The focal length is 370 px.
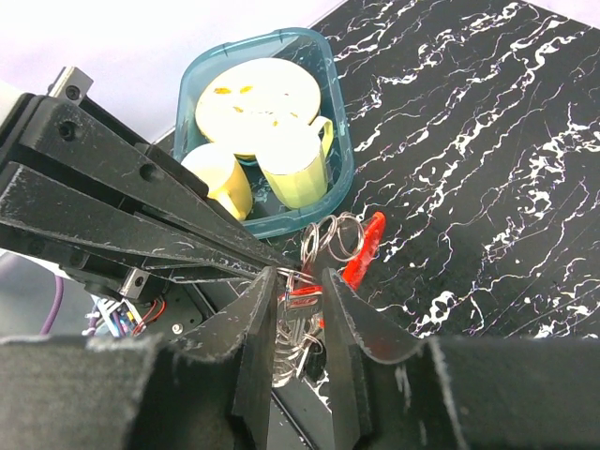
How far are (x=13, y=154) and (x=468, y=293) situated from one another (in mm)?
450

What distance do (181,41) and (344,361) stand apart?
2.307 ft

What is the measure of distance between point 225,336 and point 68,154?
104mm

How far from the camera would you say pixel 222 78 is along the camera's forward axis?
626 mm

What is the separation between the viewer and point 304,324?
18.4 cm

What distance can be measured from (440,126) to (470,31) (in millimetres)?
220

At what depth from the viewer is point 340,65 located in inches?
26.14

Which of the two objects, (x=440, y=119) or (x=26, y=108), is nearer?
(x=26, y=108)

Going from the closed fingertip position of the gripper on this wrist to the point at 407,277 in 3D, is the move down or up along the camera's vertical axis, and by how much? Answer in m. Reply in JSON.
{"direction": "down", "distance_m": 0.043}

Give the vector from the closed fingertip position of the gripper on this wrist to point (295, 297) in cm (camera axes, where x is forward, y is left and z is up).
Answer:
(2.7, 0.2, -1.4)

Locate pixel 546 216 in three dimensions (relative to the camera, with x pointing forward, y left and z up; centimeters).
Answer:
(46.7, -31.2, 1.7)

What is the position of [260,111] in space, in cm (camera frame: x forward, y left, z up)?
(60.2, 7.2, 19.4)

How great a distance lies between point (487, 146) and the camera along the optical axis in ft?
1.736

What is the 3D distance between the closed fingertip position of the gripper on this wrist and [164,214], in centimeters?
6.4

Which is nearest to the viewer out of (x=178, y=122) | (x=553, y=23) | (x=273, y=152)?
(x=273, y=152)

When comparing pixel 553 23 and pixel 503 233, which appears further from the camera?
pixel 553 23

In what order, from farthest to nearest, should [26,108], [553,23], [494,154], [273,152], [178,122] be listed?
1. [553,23]
2. [178,122]
3. [494,154]
4. [273,152]
5. [26,108]

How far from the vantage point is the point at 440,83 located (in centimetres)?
59.9

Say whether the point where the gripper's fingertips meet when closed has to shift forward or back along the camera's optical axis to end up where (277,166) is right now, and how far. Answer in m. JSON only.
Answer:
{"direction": "forward", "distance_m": 0.292}

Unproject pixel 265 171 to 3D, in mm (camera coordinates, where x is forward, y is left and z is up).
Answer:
(446, 46, 70)

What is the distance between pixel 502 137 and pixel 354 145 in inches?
8.48

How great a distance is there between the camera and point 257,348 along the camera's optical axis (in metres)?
0.090

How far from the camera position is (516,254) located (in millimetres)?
454

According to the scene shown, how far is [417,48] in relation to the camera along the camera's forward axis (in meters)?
0.645

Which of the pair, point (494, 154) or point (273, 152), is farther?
point (494, 154)

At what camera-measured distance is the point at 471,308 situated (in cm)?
43.7

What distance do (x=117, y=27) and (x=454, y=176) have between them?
55.9 centimetres
